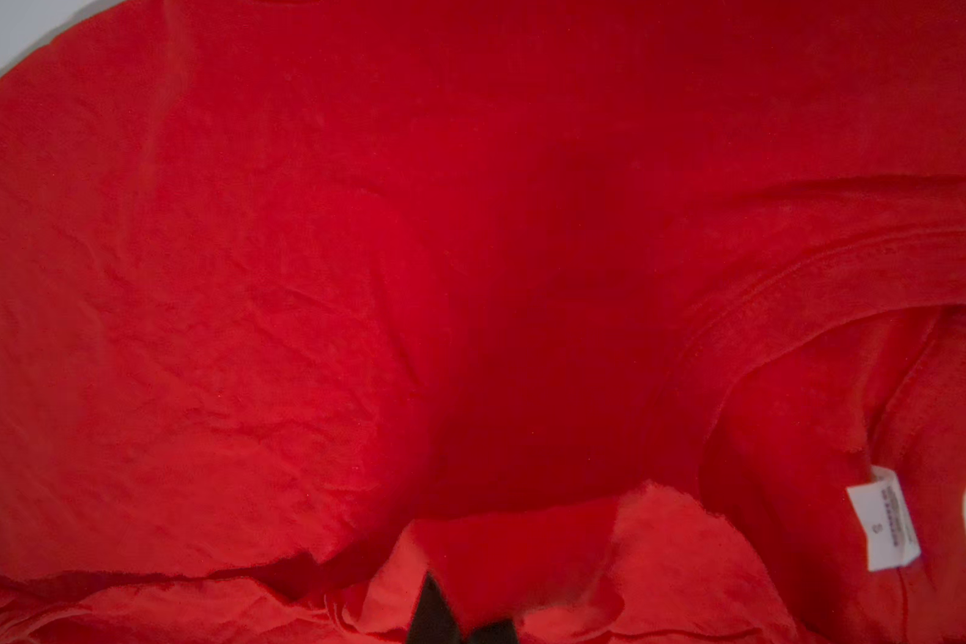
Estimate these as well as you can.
Horizontal and vertical move so the jaws point at the t-shirt at (345,262)?
Answer:
4.8 cm left; 3.5 cm up
Q: lateral offset of the small white neck label from the end effector's fingertips.
Answer:
13.8 cm right
how far do I still have to push forward to be even with the small white neck label
Answer:
about 3.6 cm
How far ahead of the fingertips is the t-shirt at (345,262), measured along the gripper's pointing direction?
Answer:
about 10.8 cm
